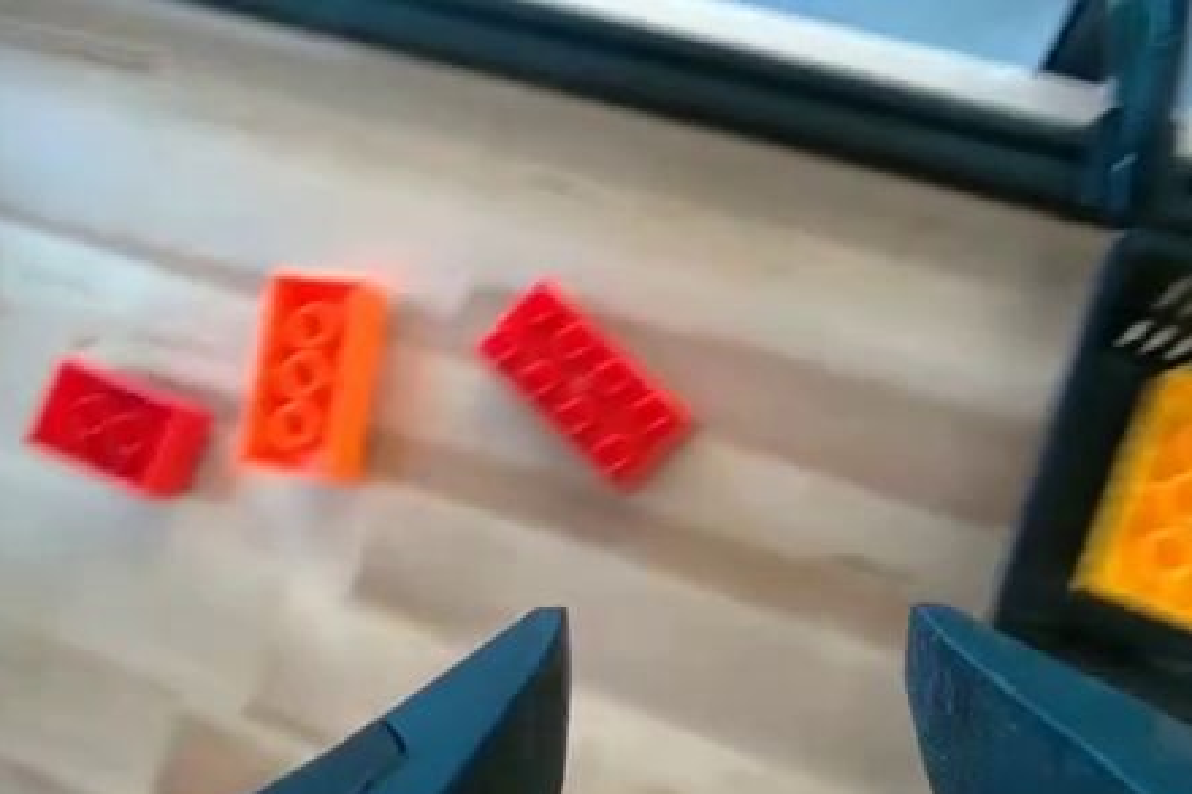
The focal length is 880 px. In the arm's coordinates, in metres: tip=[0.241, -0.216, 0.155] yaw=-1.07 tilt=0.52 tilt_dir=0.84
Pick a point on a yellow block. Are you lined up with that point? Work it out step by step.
Yellow block: pixel (1179, 502)
Where the gripper would land: (797, 620)
Error right in the picture: about 0.105 m
Error up in the picture: about 0.033 m
Picture right, in the arm's axes = (cos(yaw), sin(yaw)) = (cos(-1.07), sin(-1.07)) = (0.480, -0.877)
Picture up, in the arm's axes = (-sin(yaw), cos(yaw)) = (0.877, 0.480)
Move = error right * picture right + error up * picture up = 0.105 * (0.480, -0.877) + 0.033 * (0.877, 0.480) = (0.079, -0.076) m
Goal = tip + move = (0.241, -0.216) + (0.079, -0.076) = (0.320, -0.292) m
Length of the move = sqrt(0.079^2 + (-0.076)^2) = 0.110 m
Lined up (within 0.02 m)? 0.110 >= 0.02, so no
